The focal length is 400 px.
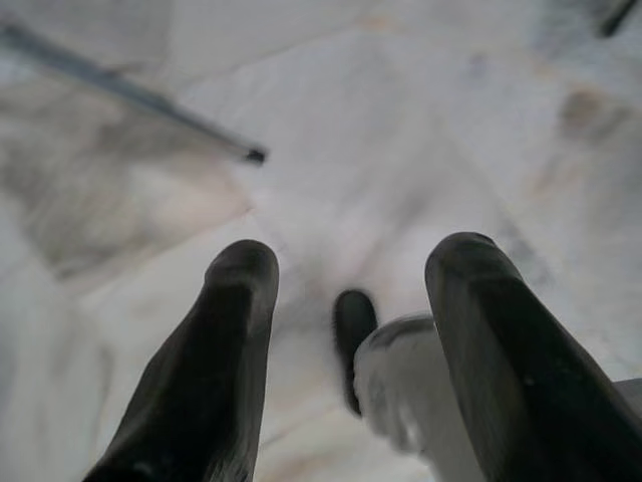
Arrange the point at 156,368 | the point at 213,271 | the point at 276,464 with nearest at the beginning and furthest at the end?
the point at 156,368
the point at 213,271
the point at 276,464

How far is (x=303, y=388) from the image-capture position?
62.3 centimetres

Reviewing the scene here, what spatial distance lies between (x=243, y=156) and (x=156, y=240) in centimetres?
19.0

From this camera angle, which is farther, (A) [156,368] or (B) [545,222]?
(B) [545,222]

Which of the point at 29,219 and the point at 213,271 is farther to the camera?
the point at 29,219

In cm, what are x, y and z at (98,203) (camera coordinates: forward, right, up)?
(62.9, -34.9, 6.2)

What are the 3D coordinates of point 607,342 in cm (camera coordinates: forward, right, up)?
(65.2, 46.6, -16.2)

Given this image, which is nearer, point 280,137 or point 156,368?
point 156,368

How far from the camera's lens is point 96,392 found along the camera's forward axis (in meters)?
0.614

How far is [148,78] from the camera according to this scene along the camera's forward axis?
646 millimetres

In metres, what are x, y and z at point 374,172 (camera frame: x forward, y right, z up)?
(0.649, 0.085, 0.114)

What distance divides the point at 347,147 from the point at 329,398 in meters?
0.396

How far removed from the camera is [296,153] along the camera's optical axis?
2.115ft

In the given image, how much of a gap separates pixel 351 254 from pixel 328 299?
80mm

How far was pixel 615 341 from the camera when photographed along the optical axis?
0.653 meters

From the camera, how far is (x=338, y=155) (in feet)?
2.125

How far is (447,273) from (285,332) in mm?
560

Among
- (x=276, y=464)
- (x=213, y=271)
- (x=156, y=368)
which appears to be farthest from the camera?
(x=276, y=464)

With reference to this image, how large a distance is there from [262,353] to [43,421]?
710 mm

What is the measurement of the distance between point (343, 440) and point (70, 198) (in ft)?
1.864

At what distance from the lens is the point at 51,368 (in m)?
0.613

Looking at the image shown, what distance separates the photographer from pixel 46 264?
24.43 inches

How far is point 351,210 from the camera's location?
2.114 feet
